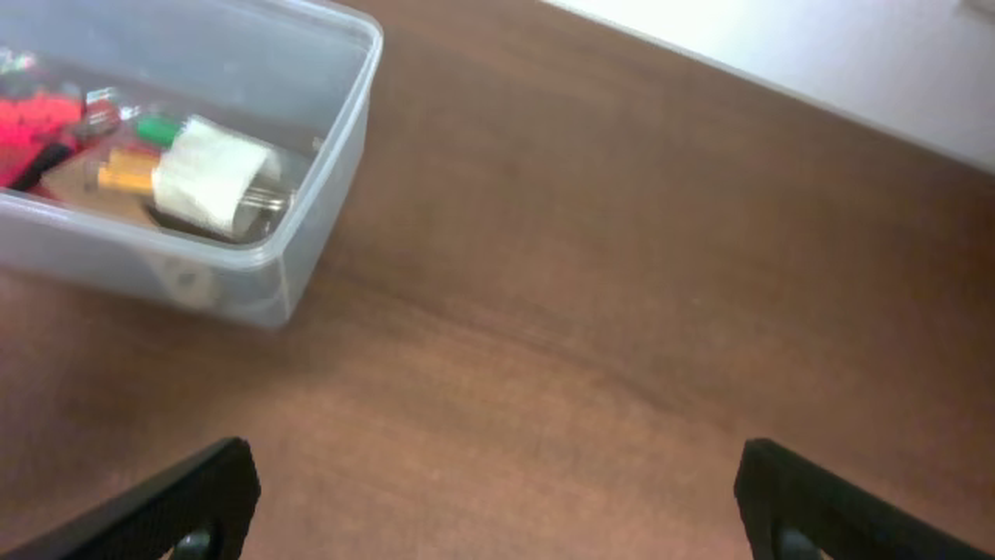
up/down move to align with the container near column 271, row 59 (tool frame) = Up: 6.5 cm.
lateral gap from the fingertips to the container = Left: 15.1 cm.
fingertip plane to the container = 29.5 cm.
